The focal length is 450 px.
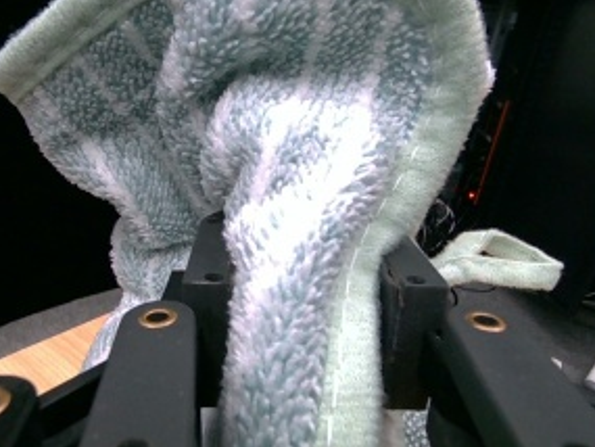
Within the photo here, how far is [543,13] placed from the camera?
160.5 cm

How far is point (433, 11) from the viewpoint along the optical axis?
8.0 cm

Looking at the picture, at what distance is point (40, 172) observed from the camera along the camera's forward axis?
107.1 centimetres

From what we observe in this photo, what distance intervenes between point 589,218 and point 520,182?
0.980 feet

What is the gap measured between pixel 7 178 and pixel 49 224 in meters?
0.17

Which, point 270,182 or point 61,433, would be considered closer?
point 61,433

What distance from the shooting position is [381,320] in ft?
0.27

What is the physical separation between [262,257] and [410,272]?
0.03 m

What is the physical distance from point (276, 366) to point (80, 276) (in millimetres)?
1356

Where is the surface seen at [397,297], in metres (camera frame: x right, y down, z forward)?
(0.017, 0.013, 0.079)

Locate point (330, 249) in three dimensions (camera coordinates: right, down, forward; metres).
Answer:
(0.006, 0.004, 0.078)

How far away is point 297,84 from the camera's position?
3.48 inches

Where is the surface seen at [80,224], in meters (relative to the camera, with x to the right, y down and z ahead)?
(-0.598, 0.003, 1.198)

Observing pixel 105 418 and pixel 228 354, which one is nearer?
pixel 105 418

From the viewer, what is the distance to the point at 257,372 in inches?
2.76

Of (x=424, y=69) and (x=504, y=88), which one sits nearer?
(x=424, y=69)

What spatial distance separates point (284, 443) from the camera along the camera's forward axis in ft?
0.22

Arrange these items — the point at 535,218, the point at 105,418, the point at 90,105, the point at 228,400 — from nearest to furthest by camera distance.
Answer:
the point at 105,418, the point at 228,400, the point at 90,105, the point at 535,218

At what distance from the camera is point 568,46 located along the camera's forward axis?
1513 mm

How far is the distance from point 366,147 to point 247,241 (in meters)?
0.03

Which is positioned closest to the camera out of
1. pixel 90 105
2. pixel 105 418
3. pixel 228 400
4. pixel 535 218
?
pixel 105 418

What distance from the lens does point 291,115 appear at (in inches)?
3.41
